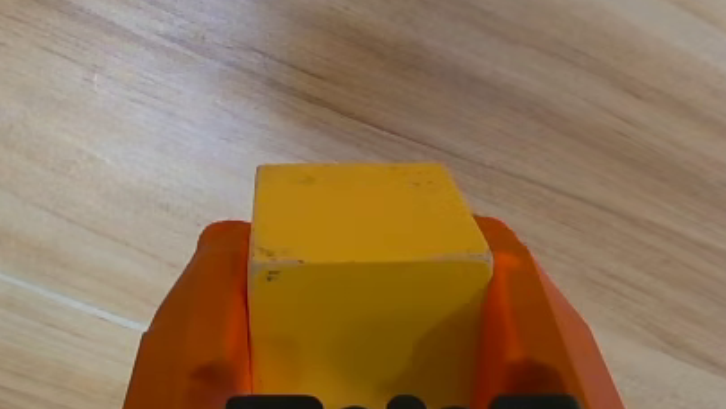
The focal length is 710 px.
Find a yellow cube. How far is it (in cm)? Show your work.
Position in the image: (371, 264)
Edges: (249, 292), (484, 289)
Size in pixels = sqrt((484 - 249)^2 + (292 - 289)^2) = 235 px
True size ≈ 4.0 cm
Distance = focal length * true size / size in pixels = 710 * 4.0 / 235 = 12.1 cm
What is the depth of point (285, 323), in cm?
12.1
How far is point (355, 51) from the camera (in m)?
0.207
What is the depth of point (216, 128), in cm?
21.5
